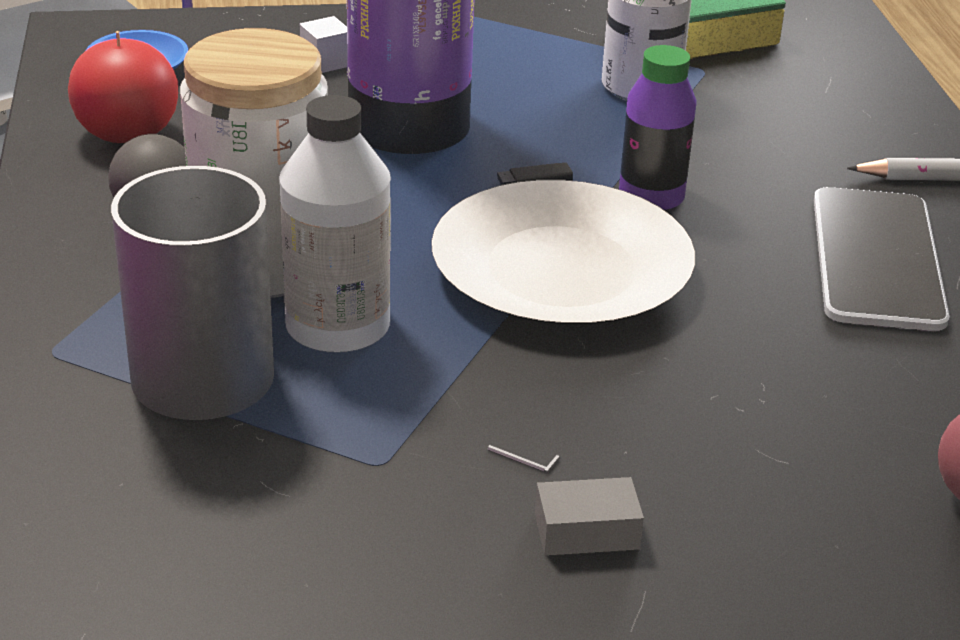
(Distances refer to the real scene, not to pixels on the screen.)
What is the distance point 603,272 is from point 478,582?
0.284 metres

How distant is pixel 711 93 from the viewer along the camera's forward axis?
4.075ft

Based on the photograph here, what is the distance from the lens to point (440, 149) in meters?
1.154

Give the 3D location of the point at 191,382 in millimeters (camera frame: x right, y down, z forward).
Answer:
(-156, 34, 883)

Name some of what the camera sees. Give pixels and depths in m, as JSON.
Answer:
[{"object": "plate", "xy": [563, 251], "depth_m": 1.043}, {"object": "plug", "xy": [536, 173], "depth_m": 1.114}]

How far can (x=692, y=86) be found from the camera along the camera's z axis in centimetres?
124.9

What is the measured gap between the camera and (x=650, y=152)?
107.4cm

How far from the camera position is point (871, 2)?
4.564 ft

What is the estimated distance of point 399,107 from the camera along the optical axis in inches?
44.39

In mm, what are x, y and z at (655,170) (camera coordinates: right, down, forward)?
(116, -99, 1081)

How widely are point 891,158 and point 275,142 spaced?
45.3 cm

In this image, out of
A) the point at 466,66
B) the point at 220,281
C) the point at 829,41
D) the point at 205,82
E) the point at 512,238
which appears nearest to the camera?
the point at 220,281

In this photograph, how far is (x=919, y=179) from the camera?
113.9cm

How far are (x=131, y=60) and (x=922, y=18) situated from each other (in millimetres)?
2317

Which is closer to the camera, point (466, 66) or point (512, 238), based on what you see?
point (512, 238)

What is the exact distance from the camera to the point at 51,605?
0.780 meters

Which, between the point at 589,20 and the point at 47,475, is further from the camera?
the point at 589,20

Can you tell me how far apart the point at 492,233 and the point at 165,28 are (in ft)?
1.318
